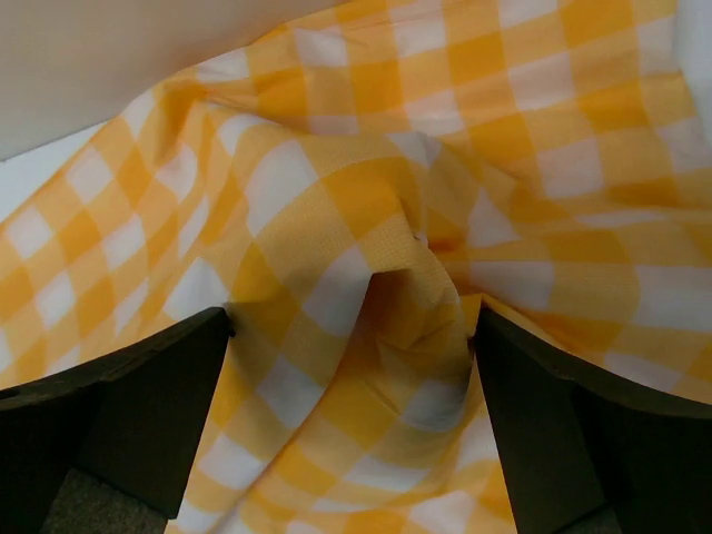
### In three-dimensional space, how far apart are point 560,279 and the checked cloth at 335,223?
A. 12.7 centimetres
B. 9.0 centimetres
B.

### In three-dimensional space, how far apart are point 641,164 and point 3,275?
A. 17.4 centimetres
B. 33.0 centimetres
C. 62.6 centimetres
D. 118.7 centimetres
B.

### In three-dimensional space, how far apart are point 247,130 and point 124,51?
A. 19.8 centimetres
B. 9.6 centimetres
B.

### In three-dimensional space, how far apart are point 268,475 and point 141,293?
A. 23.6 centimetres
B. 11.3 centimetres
B.

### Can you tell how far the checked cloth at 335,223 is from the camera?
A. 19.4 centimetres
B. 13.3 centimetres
B.

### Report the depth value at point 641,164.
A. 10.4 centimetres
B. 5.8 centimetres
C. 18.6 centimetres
C.

